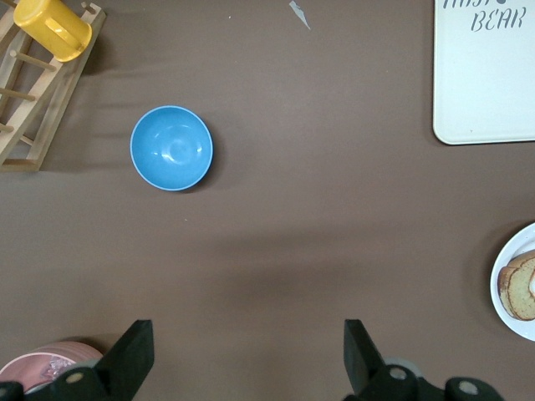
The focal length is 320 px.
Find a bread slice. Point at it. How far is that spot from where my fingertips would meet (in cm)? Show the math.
Where the fingertips would meet: pixel (249, 326), depth ≈ 16.4 cm
Bread slice: pixel (517, 276), depth ≈ 53.0 cm
Forward = object depth − fingertip depth = 53.0 − 16.4 = 36.6 cm
Right of the fingertips ≈ 41.9 cm
Down from the fingertips ≈ 5.7 cm
Distance = √(forward² + right² + down²) = √(36.6² + 41.9² + 5.7²) = 55.9 cm
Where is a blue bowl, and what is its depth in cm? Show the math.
Pixel: (171, 146)
Edge pixels: (171, 105), (171, 190)
Size in pixels = 190 − 105 = 85 px
Real size ≈ 13.7 cm
Distance = focal length × real size / size in pixels = 320 × 13.7 / 85 = 51.6 cm
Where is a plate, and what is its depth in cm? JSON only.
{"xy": [522, 241], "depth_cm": 54.1}
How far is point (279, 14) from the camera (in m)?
0.53
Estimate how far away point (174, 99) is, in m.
0.56
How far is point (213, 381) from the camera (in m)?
0.62
